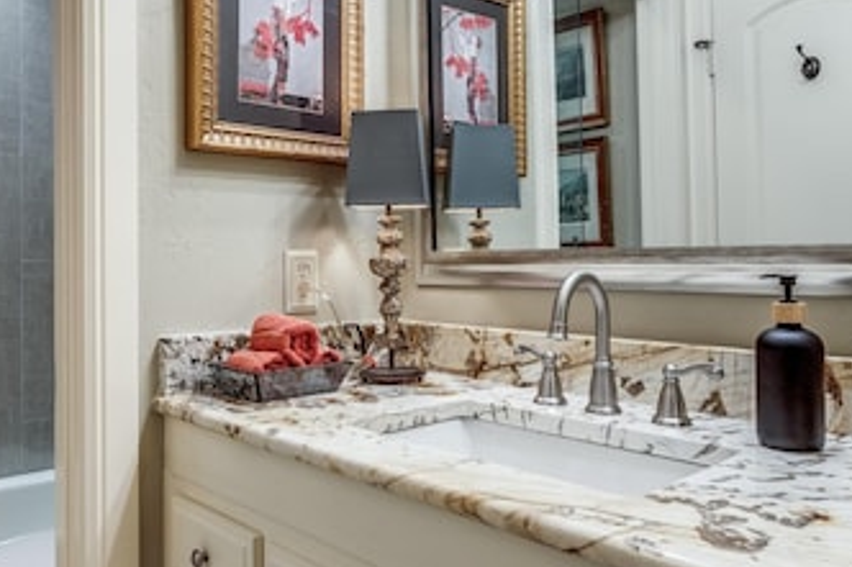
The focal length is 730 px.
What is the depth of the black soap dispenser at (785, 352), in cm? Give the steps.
Edge pixels: (790, 274), (790, 452)
Actual size: about 21.1 cm
Size in the image = 452 - 274 = 178 px
Distance = focal length * actual size / size in the image = 730 * 21.1 / 178 = 86.5 cm
